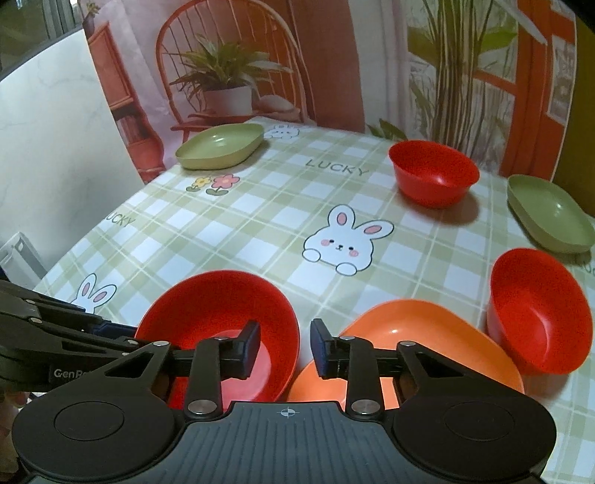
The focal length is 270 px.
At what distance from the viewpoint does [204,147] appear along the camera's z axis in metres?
0.49

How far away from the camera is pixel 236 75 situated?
1.763 feet

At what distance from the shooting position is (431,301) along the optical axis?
22.7 cm

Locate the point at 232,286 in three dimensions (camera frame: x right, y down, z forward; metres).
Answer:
(-0.039, 0.019, 0.210)

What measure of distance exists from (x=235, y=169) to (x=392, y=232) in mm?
269

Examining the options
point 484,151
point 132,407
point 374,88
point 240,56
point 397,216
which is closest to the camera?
point 132,407

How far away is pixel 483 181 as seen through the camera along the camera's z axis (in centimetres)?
33.7

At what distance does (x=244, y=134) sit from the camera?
485 mm

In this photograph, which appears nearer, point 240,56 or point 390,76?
point 390,76

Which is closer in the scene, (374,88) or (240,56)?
(374,88)

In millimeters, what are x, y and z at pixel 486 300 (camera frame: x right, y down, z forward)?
(190, 37, 212)

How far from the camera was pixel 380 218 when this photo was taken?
308 millimetres

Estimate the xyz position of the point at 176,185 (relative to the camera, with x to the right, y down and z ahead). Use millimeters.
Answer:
(-178, -124, 428)

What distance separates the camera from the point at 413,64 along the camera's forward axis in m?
0.35

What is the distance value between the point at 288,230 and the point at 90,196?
3.641 ft

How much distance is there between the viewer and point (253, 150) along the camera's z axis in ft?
1.46

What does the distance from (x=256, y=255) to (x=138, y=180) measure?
999 mm

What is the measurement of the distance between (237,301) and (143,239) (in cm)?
21.0

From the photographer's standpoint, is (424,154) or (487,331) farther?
(424,154)

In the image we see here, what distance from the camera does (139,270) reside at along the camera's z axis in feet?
1.00

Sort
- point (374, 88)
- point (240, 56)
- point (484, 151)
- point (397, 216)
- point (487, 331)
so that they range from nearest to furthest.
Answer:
1. point (487, 331)
2. point (397, 216)
3. point (484, 151)
4. point (374, 88)
5. point (240, 56)

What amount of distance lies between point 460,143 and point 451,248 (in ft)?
0.94

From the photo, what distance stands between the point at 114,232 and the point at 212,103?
457 mm
